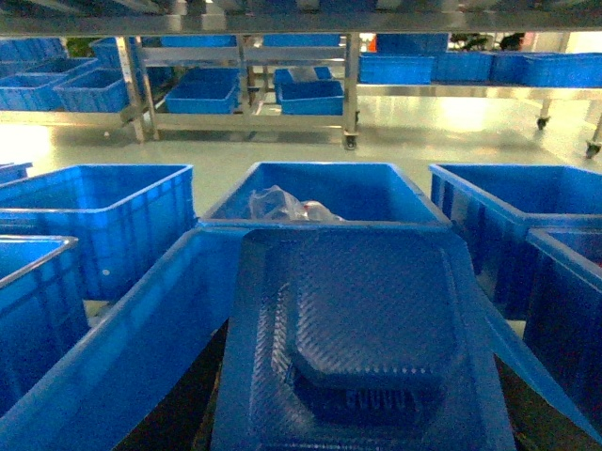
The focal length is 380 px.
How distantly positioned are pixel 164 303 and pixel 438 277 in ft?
1.200

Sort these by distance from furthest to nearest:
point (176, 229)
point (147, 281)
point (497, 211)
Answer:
1. point (176, 229)
2. point (497, 211)
3. point (147, 281)

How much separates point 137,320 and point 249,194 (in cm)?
48.8

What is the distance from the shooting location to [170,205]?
83.5 cm

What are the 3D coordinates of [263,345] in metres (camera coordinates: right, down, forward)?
(-0.008, 0.019, 0.063)

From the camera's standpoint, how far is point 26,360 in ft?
1.290

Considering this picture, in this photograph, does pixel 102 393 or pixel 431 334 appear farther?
pixel 102 393

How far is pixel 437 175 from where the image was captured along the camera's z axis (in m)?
0.869

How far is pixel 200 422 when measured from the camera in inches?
2.35

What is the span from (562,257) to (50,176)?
3.306ft

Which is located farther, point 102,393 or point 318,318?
point 102,393

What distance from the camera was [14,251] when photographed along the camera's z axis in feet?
1.562

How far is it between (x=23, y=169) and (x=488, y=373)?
47.22 inches

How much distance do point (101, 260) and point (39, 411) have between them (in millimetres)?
430

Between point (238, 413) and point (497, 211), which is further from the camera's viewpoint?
point (497, 211)

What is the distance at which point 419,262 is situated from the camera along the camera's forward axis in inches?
2.81

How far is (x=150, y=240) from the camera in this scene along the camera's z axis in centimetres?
73.0

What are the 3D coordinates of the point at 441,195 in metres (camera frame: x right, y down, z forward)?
(0.299, -0.087, 0.856)

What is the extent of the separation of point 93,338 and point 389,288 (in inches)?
10.95

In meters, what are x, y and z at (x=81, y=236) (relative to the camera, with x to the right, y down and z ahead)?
(-0.353, 0.004, 0.583)

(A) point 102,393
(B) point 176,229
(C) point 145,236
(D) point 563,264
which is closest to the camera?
(A) point 102,393

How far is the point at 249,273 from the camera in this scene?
0.069 m

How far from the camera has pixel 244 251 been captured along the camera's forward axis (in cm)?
7.2
